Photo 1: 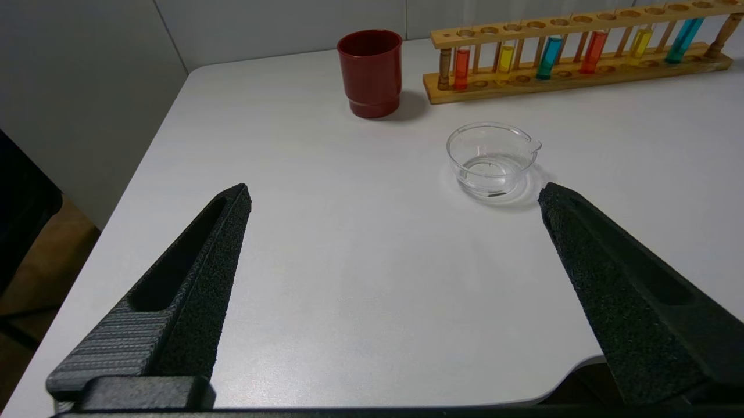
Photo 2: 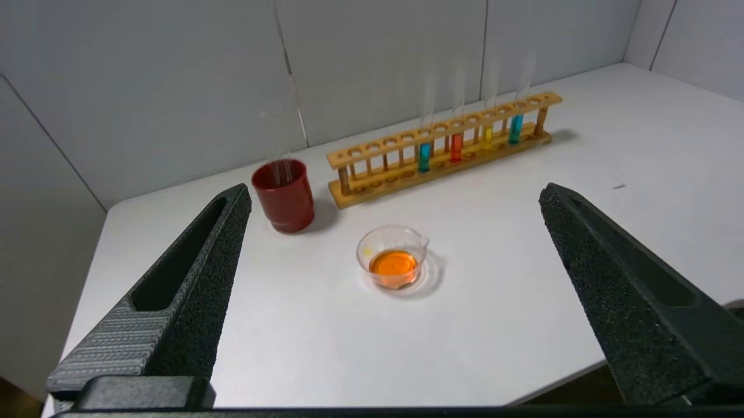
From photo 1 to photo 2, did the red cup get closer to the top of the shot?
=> no
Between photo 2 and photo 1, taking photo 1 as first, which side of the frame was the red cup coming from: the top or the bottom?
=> the top
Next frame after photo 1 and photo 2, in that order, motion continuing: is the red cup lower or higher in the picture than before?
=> lower
